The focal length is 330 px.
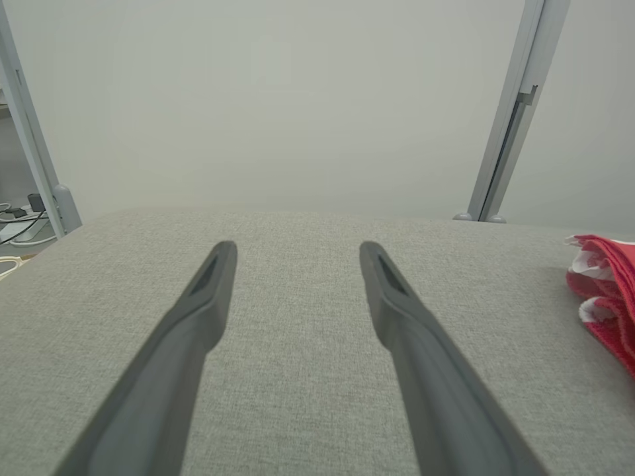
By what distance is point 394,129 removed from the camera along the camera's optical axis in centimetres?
64.3

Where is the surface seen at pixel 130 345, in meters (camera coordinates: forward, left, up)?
(0.230, 0.135, -0.078)

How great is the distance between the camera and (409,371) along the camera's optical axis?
0.227 feet

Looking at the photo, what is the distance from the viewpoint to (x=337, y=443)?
0.179 m

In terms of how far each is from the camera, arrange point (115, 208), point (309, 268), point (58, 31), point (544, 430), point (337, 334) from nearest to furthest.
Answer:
point (544, 430)
point (337, 334)
point (309, 268)
point (58, 31)
point (115, 208)

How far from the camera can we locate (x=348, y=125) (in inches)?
25.51

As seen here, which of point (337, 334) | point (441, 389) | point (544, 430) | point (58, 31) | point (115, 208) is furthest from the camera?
point (115, 208)

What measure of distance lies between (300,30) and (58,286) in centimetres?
54.7

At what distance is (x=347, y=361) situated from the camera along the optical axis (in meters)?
0.223

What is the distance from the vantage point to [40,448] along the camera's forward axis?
170mm

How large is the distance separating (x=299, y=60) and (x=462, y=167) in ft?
1.273

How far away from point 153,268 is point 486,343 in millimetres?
294

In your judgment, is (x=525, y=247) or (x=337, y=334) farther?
(x=525, y=247)

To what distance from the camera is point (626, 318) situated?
219 mm

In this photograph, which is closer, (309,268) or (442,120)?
(309,268)

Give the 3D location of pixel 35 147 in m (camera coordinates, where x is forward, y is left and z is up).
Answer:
(0.769, 0.711, 0.227)

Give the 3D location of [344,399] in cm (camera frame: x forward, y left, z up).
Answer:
(19.9, -1.7, -9.8)

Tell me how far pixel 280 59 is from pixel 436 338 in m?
0.643

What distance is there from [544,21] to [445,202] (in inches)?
14.03

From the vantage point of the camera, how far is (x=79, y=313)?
258 mm

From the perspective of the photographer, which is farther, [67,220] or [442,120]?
[67,220]

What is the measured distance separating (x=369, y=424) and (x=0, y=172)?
2179mm

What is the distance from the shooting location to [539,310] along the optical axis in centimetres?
26.5
